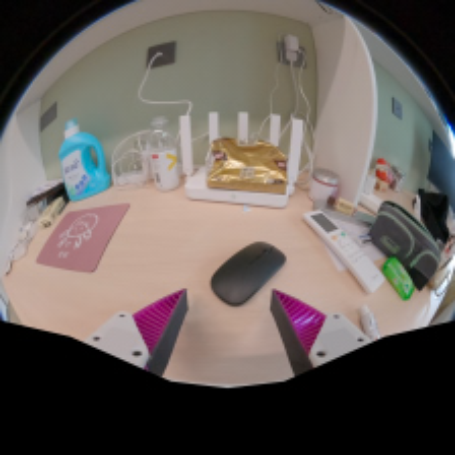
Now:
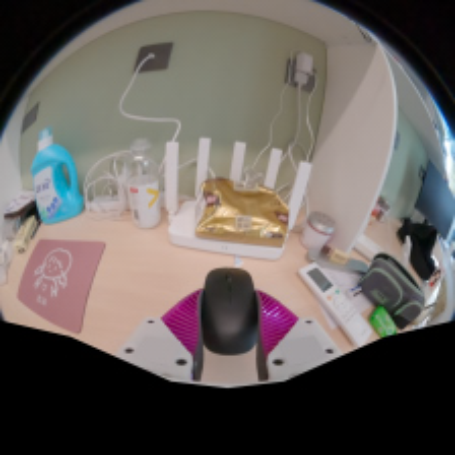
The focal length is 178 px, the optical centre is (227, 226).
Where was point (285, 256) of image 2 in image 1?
[291, 207]
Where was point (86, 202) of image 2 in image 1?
[113, 177]
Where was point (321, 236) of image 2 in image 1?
[326, 188]
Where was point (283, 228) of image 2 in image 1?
[283, 174]
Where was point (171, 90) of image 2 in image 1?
[181, 78]
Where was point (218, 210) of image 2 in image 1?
[225, 163]
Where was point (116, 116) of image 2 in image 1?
[136, 104]
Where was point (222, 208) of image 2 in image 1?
[228, 161]
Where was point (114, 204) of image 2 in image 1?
[139, 176]
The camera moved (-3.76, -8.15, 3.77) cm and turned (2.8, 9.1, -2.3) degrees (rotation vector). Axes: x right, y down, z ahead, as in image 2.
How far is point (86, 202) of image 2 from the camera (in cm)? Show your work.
Match in image 1: (113, 177)
Lens distortion: too large to triangulate
Estimated depth: about 36.1 cm
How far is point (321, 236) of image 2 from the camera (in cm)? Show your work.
Match in image 1: (326, 188)
Lens distortion: too large to triangulate
Estimated depth: about 34.0 cm
